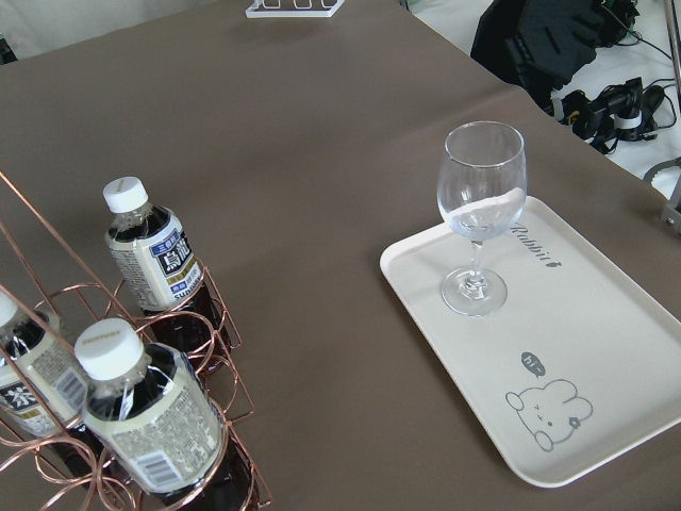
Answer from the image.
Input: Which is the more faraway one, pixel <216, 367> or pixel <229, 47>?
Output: pixel <229, 47>
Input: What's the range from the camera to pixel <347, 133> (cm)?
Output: 79.9 centimeters
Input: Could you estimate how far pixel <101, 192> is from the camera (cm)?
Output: 79.2 centimeters
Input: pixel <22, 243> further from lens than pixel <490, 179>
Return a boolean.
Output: true
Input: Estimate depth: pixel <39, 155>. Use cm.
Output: 90.3 centimeters
